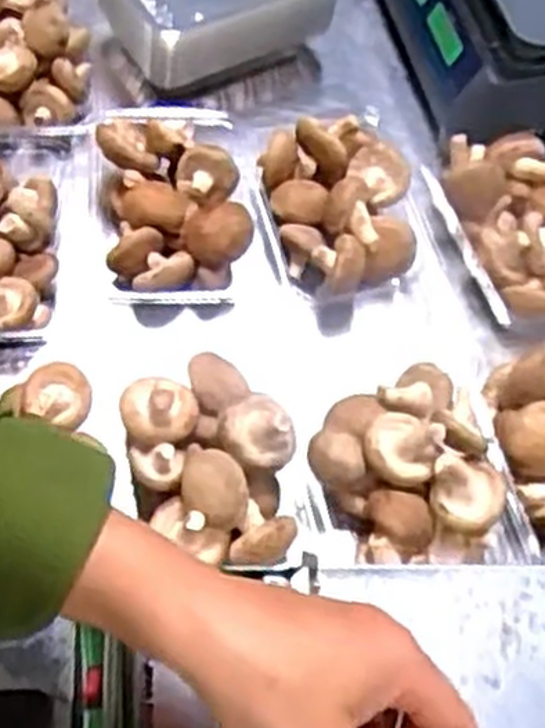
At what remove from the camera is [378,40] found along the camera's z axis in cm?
95.6

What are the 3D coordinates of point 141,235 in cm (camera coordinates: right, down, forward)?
(-9.8, -9.6, 74.0)

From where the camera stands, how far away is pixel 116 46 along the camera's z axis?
0.875 m

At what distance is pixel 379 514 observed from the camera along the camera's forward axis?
0.664 metres

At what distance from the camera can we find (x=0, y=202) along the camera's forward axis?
2.431ft

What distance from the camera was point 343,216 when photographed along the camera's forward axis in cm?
75.1

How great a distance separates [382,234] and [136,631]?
1.459ft

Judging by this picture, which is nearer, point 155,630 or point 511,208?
point 155,630

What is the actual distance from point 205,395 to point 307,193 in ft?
0.629

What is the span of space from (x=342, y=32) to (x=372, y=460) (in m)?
0.455

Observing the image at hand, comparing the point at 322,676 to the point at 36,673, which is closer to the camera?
the point at 322,676

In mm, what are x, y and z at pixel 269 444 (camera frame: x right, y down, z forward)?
(-3, 53, 664)

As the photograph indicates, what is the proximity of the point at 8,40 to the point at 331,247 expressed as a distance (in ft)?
1.089

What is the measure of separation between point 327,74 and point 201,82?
15.1 centimetres

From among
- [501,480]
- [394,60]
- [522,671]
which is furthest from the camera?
[394,60]

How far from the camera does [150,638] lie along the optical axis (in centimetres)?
38.9

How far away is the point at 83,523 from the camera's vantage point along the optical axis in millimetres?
388

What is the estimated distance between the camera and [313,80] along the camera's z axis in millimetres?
920

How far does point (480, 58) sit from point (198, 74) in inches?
9.10

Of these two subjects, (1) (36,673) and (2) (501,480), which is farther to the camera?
(2) (501,480)

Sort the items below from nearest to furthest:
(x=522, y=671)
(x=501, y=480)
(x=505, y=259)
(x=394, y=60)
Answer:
(x=522, y=671) < (x=501, y=480) < (x=505, y=259) < (x=394, y=60)

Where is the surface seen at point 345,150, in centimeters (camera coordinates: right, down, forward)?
(5.7, -16.8, 78.8)

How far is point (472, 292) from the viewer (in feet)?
2.740
